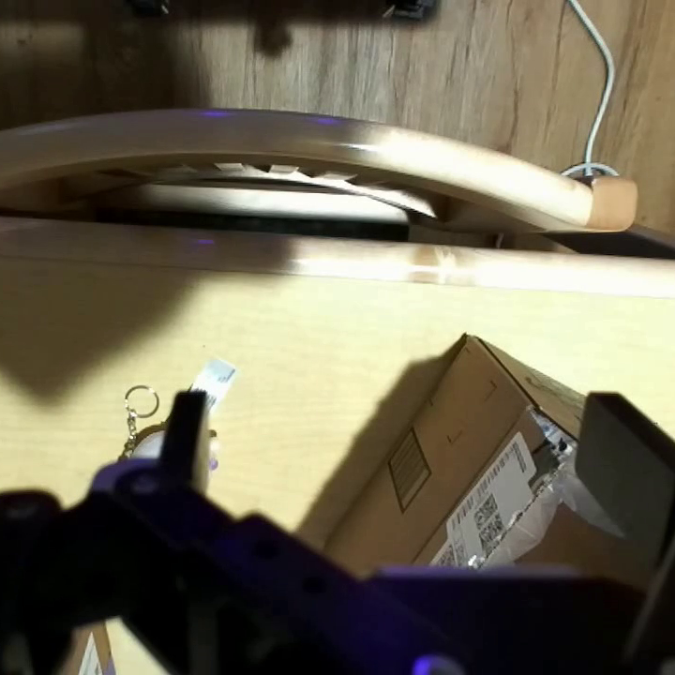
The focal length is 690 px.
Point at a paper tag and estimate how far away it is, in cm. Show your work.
Position in the image: (497, 498)
Edge pixels: (454, 551), (531, 457)
Size in pixels = √((531 - 454)² + (551 - 457)²) = 122 px
Physical size ≈ 7.1 cm
Distance from the camera = focal length · physical size / size in pixels = 690 · 7.1 / 122 = 40.2 cm
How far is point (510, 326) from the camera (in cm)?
54.7
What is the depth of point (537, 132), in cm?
128.7
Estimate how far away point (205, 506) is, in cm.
10.8
